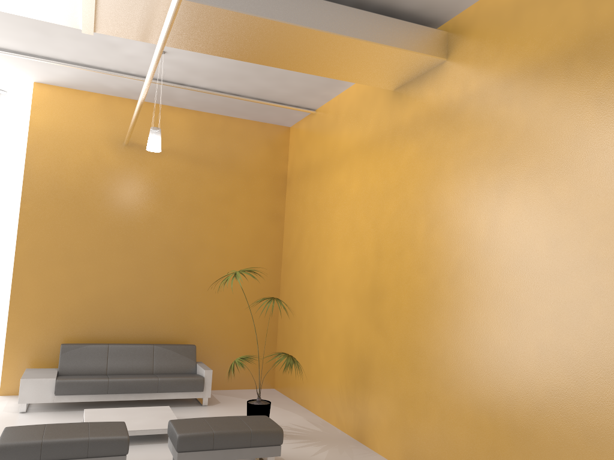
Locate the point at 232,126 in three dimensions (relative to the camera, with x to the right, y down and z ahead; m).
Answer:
(-1.25, -1.74, 8.93)

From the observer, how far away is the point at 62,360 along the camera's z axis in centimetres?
730

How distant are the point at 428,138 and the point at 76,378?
5.25 metres

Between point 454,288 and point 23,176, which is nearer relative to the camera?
point 454,288

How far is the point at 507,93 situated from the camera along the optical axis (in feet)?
14.6

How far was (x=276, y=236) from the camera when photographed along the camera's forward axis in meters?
9.10

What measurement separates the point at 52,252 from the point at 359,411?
4.91 meters

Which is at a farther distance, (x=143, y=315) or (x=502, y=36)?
(x=143, y=315)

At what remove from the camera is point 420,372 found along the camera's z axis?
17.2ft

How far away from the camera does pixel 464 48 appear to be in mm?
5050

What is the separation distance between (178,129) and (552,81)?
603 cm

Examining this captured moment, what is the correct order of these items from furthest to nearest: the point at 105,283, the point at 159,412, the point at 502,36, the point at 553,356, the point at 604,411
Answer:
the point at 105,283 → the point at 159,412 → the point at 502,36 → the point at 553,356 → the point at 604,411

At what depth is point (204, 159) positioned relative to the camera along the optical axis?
870 cm

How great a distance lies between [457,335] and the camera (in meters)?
4.77

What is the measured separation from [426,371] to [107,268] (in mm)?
5114

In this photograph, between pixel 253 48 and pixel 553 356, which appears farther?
pixel 253 48

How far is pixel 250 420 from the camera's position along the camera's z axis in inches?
207

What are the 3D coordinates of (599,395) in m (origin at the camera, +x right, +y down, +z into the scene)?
(1.89, 1.07, 3.44)

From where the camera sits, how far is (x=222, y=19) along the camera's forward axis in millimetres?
4599

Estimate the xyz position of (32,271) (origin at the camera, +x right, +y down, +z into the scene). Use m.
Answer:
(-3.94, 0.60, 7.62)

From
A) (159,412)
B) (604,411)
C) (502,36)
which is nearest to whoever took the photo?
(604,411)

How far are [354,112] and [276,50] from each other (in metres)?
2.11

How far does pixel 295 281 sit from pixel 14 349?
4.14 meters
